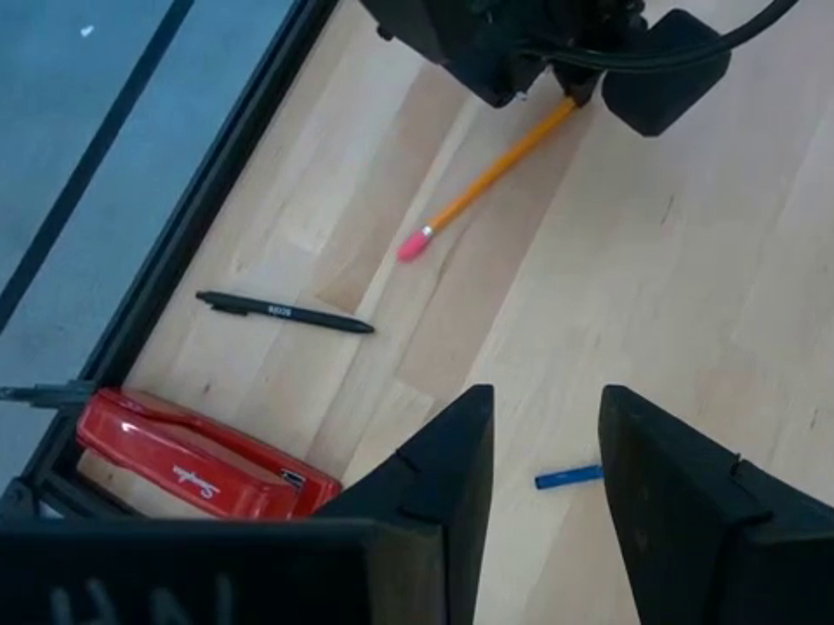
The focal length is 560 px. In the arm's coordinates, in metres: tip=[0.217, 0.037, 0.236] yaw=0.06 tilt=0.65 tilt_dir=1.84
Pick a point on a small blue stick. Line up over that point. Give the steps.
Small blue stick: at (549, 480)
Spot straight below the gripper: (582, 461)
Error right in the image ≈ -0.020 m
Error up in the image ≈ -0.011 m
Image right, in the arm's axes = (cos(yaw), sin(yaw)) = (cos(0.06), sin(0.06)) = (0.998, 0.060)
Image up, in the arm's axes = (-sin(yaw), cos(yaw)) = (-0.060, 0.998)
Move = error right * image right + error up * image up = -0.020 * (0.998, 0.060) + (-0.011) * (-0.060, 0.998) = (-0.019, -0.012) m
New position = tip + move = (0.217, 0.037) + (-0.019, -0.012) = (0.198, 0.025) m
Distance to move = sqrt((-0.019)^2 + (-0.012)^2) = 0.022 m
Lined up already (within 0.02 m)? 0.022 >= 0.02, so no
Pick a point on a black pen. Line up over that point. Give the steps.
Black pen: at (225, 302)
Spot straight below the gripper: (582, 461)
Error right in the image ≈ -0.257 m
Error up in the image ≈ 0.116 m
Image right, in the arm's axes = (cos(yaw), sin(yaw)) = (cos(0.06), sin(0.06)) = (0.998, 0.060)
Image up, in the arm's axes = (-sin(yaw), cos(yaw)) = (-0.060, 0.998)
Move = error right * image right + error up * image up = -0.257 * (0.998, 0.060) + 0.116 * (-0.060, 0.998) = (-0.263, 0.100) m
New position = tip + move = (0.217, 0.037) + (-0.263, 0.100) = (-0.046, 0.137) m
Distance to move = sqrt((-0.263)^2 + 0.100^2) = 0.281 m
Lined up already (within 0.02 m)? 0.281 >= 0.02, so no
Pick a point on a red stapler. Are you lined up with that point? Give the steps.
Red stapler: at (225, 471)
Spot straight below the gripper: (582, 461)
Error right in the image ≈ -0.209 m
Error up in the image ≈ -0.005 m
Image right, in the arm's axes = (cos(yaw), sin(yaw)) = (cos(0.06), sin(0.06)) = (0.998, 0.060)
Image up, in the arm's axes = (-sin(yaw), cos(yaw)) = (-0.060, 0.998)
Move = error right * image right + error up * image up = -0.209 * (0.998, 0.060) + (-0.005) * (-0.060, 0.998) = (-0.208, -0.018) m
New position = tip + move = (0.217, 0.037) + (-0.208, -0.018) = (0.009, 0.019) m
Distance to move = sqrt((-0.208)^2 + (-0.018)^2) = 0.209 m
Lined up (within 0.02 m)? 0.209 >= 0.02, so no
